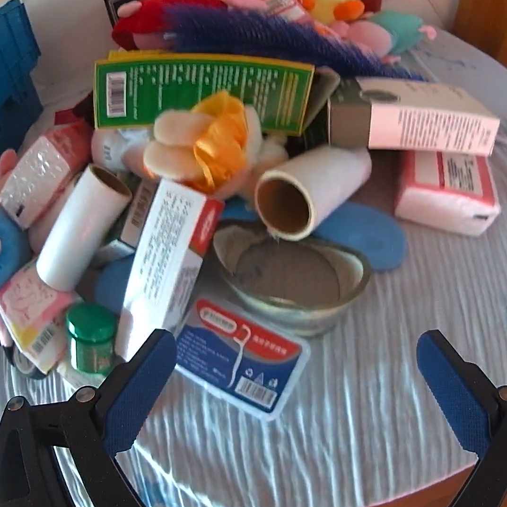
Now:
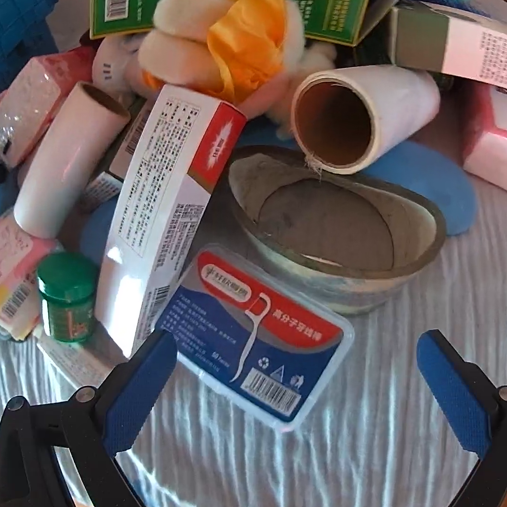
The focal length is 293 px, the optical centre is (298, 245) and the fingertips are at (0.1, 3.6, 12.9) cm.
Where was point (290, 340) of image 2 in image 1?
[266, 355]
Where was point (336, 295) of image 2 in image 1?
[295, 323]
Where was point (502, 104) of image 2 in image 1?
[424, 160]
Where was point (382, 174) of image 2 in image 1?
[325, 233]
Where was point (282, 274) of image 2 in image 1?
[256, 311]
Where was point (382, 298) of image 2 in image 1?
[331, 323]
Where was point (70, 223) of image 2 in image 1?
[85, 278]
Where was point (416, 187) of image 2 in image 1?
[351, 240]
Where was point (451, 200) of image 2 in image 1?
[383, 244]
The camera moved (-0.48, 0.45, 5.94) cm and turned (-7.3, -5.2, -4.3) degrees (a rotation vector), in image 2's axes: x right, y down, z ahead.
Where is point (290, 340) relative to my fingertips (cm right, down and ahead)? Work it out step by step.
Match in image 1: (266, 355)
Lens distortion: too large to triangulate
Depth ≈ 12.2 cm
Right of the camera = (x − centre x) × depth / focal length = (290 − 298) × 12.2 / 293 = -0.3 cm
Down from the camera = (y − centre y) × depth / focal length = (340 − 245) × 12.2 / 293 = 4.0 cm
Offset = (right, down, depth) − fingertips = (-0.3, 4.0, 12.2) − (0.1, 3.6, 12.9) = (-0.4, 0.4, -0.7) cm
Would the fingertips close on that exact spot? yes
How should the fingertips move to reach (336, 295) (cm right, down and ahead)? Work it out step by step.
Match in image 1: (295, 323)
Lens distortion: small
With the camera's turn undone = (295, 323) rotated by (7.3, 5.2, 4.3) degrees = (317, 285)
Shift in x = 317 − 336 = -19 px
Pixels from centre = 317 − 298 = 19 px
Depth = (focal length × move right − pixels from centre × move ahead) / shift = (293 × (-0.48) − 19 × 5.94) / (-19) = (-140.64 − 112.86) / (-19) = -253.5 / (-19) = 13.3 cm
Right of the camera = (x − centre x) × depth / focal length = (336 − 298) × 13.3 / 293 = 1.7 cm
Down from the camera = (y − centre y) × depth / focal length = (295 − 245) × 13.3 / 293 = 2.3 cm
Offset = (right, down, depth) − fingertips = (1.7, 2.3, 13.3) − (0.1, 3.6, 12.9) = (1.6, -1.3, 0.4) cm
Would the fingertips close on that exact spot? maybe
